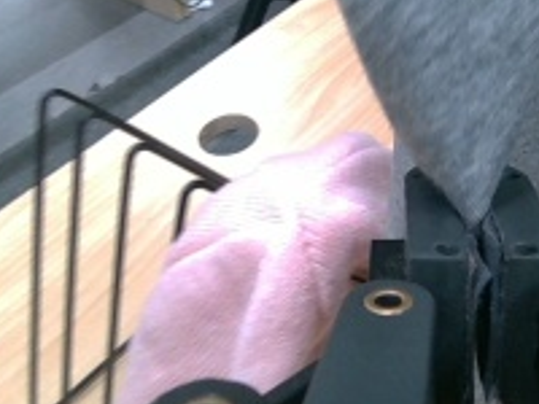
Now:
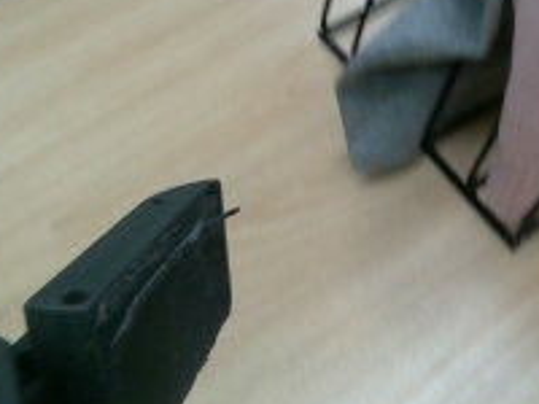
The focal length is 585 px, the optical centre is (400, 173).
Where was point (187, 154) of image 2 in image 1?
out of view
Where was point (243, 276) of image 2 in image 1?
out of view
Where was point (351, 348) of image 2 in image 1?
out of view
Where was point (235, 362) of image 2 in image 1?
out of view
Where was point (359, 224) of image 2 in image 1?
out of view
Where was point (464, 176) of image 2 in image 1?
out of view
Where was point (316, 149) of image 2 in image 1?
out of view
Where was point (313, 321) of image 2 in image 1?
out of view
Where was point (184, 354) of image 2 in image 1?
on the gripper
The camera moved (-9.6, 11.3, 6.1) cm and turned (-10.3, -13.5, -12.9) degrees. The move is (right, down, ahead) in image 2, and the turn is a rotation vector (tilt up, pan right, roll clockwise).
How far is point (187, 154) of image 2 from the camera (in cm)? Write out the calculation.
Match in image 1: out of view, so can't triangulate
Depth ≈ 27.8 cm
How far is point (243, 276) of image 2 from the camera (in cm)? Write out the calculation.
Match in image 1: out of view, so can't triangulate
Depth ≈ 24.2 cm
